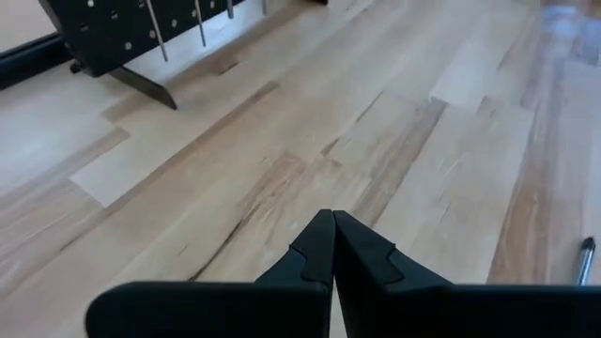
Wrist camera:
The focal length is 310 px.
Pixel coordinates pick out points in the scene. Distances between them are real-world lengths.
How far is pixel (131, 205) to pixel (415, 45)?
roughly 12.7 in
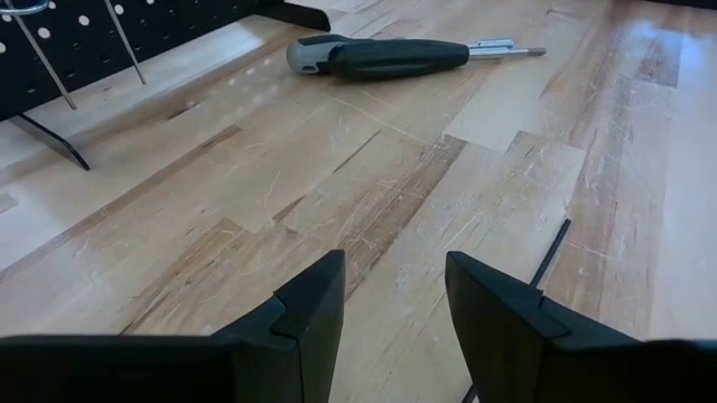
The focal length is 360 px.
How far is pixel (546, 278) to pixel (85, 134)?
roughly 12.1 in
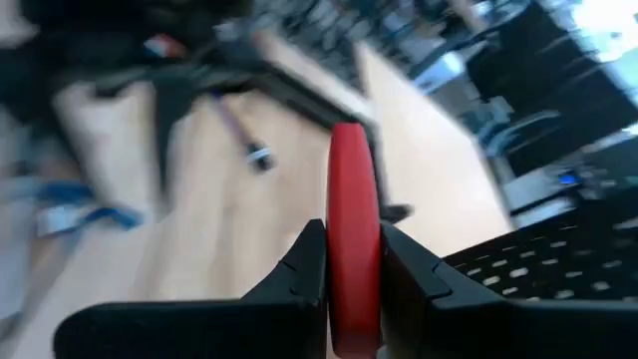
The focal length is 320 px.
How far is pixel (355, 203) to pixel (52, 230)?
roughly 10.6 in
